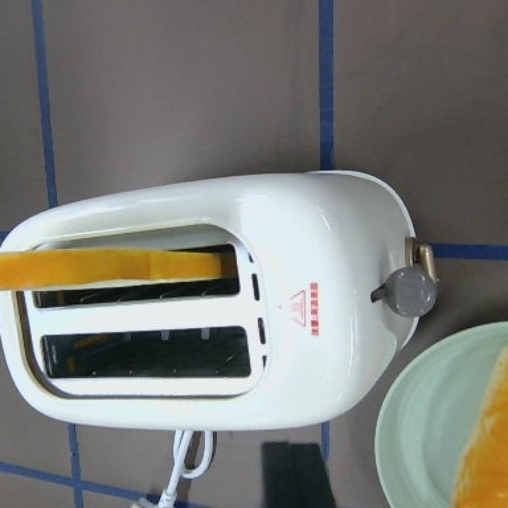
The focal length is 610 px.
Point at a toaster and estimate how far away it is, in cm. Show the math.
Position in the image: (282, 343)
Edges: (208, 180), (224, 429)
Size in pixels = √((224 − 208)² + (429 − 180)²) = 250 px
Actual size ≈ 12.5 cm
Distance from the camera = focal length × actual size ÷ size in pixels = 610 × 12.5 ÷ 250 = 30.5 cm
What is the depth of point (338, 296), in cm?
27.4
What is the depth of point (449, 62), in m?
0.39
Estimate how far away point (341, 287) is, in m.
0.27
